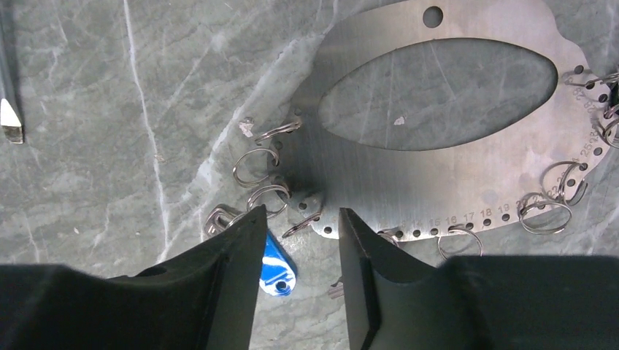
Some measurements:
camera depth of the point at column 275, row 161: 16.4 cm
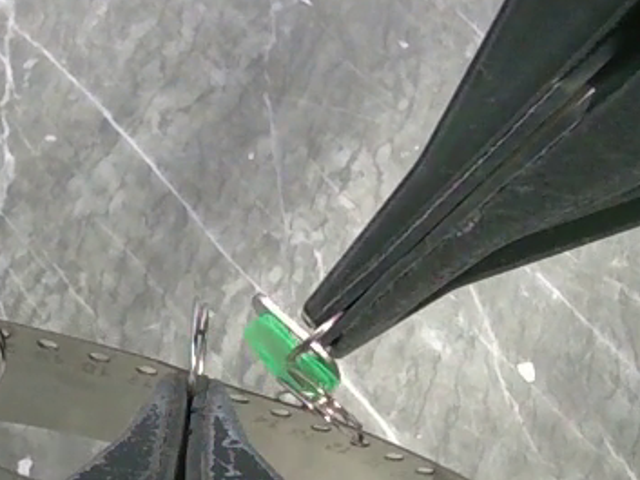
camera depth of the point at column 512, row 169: 12.5 cm
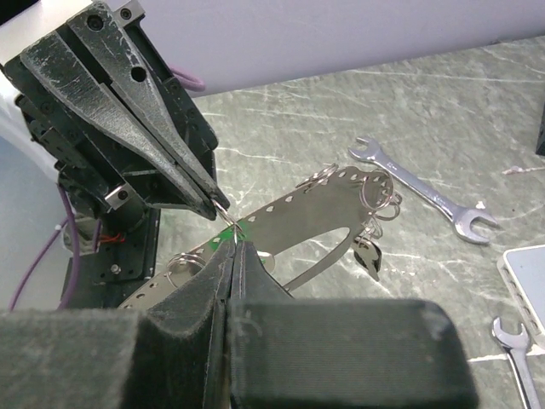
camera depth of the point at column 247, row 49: 65.1 cm
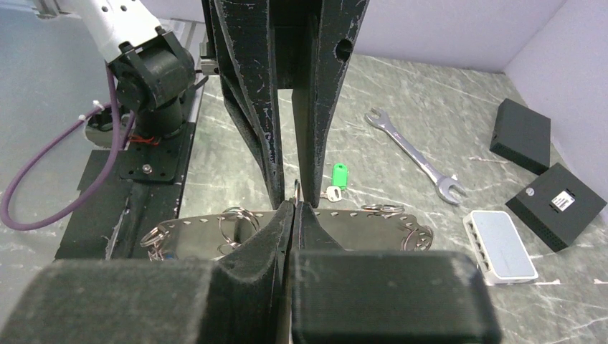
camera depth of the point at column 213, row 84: 55.3 cm
